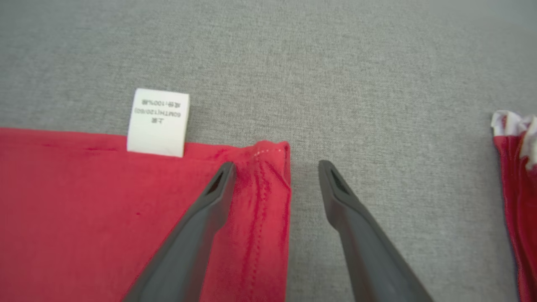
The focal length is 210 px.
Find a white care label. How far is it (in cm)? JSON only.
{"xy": [159, 114], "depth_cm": 10.2}
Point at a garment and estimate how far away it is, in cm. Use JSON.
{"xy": [97, 198], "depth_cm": 9.7}
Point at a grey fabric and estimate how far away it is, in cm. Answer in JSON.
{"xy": [374, 81], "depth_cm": 14.1}
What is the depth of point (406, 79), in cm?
14.5
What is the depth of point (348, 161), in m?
0.118
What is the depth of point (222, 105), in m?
0.122
